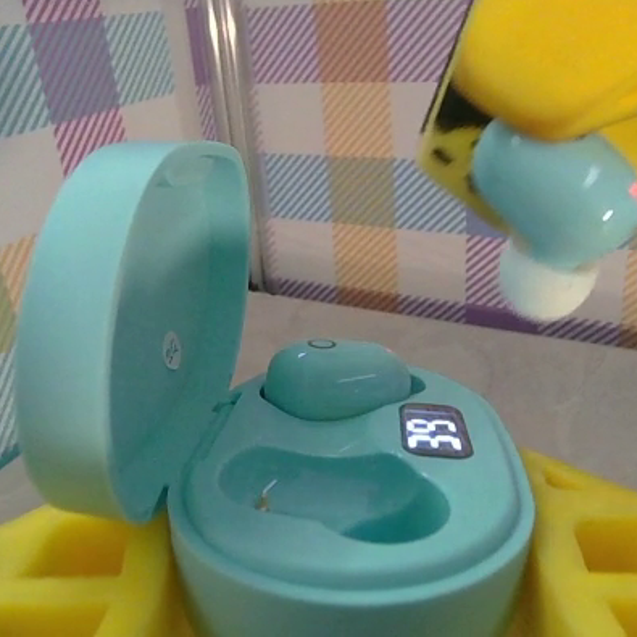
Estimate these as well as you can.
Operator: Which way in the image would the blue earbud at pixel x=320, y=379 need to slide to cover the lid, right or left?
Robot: left
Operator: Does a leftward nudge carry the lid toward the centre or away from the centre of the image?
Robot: away from the centre
